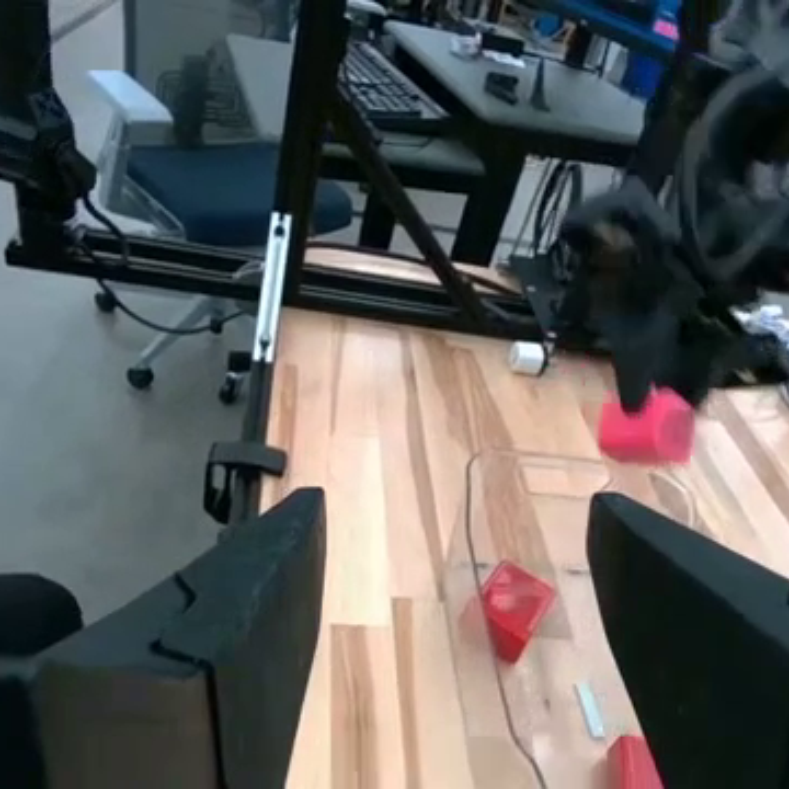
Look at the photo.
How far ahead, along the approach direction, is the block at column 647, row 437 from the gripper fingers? about 26.7cm
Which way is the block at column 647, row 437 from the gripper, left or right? right
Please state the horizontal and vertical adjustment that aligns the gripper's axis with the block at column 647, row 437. right 12.9cm, then down 10.3cm
